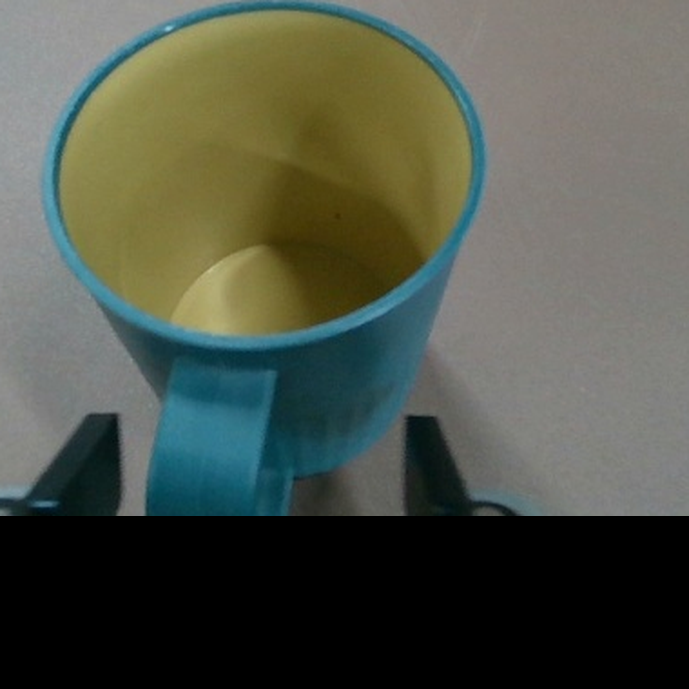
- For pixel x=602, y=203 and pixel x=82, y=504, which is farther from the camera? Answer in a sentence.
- Out of pixel x=602, y=203 and pixel x=82, y=504, the one further from the camera is pixel x=602, y=203.
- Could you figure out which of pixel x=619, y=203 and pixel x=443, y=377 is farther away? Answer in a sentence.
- Comparing how far pixel x=619, y=203 and pixel x=443, y=377 are from the camera, the farther is pixel x=619, y=203.
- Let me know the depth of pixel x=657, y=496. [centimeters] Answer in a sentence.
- The distance between the lens and pixel x=657, y=496 is 19.4 cm.
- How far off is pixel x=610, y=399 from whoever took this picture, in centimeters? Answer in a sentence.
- Pixel x=610, y=399 sits 20.7 cm from the camera.
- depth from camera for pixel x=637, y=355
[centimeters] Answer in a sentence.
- Along the camera's viewing axis, pixel x=637, y=355 is 21.4 cm out.
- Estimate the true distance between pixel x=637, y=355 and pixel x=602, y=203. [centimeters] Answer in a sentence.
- Measured in 3D, the distance from pixel x=637, y=355 to pixel x=602, y=203 is 5.5 cm.
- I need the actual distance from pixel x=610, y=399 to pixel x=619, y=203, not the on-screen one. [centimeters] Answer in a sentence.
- The direct distance between pixel x=610, y=399 and pixel x=619, y=203 works out to 7.1 cm.
